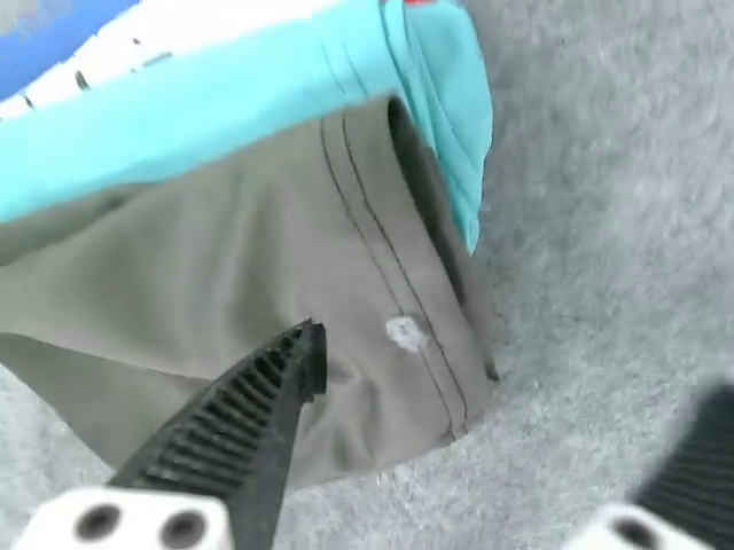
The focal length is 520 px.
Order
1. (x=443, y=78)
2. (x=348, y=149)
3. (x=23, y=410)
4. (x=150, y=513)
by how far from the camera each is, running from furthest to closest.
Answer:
(x=23, y=410)
(x=443, y=78)
(x=348, y=149)
(x=150, y=513)

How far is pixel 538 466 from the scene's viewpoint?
25.2cm

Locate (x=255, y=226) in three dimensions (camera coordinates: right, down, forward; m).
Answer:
(-0.032, -0.013, 0.160)

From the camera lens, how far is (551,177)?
0.227 meters

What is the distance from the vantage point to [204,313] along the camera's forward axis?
0.162 metres

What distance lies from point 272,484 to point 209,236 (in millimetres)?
97

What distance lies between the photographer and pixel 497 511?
10.14 inches

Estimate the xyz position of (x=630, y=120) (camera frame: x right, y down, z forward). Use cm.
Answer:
(11.3, -6.2, 22.0)

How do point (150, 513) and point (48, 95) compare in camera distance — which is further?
point (48, 95)

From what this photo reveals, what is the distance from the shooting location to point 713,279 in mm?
228

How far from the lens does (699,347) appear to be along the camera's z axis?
23.5cm

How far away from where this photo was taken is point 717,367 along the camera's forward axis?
0.235 meters

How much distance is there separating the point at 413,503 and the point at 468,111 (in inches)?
7.45

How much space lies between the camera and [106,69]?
0.236 meters

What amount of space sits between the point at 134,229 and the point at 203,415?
0.099 m

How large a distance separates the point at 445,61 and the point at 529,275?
10.0 centimetres

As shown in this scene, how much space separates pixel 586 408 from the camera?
0.802 ft

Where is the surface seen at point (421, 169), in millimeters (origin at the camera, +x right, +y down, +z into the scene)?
(23, -38, 200)

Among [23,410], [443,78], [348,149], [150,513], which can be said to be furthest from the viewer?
[23,410]

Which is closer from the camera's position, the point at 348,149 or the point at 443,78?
the point at 348,149

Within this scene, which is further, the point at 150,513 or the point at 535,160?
the point at 535,160

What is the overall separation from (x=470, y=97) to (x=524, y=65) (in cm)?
2.8

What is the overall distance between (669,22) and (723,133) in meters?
0.051
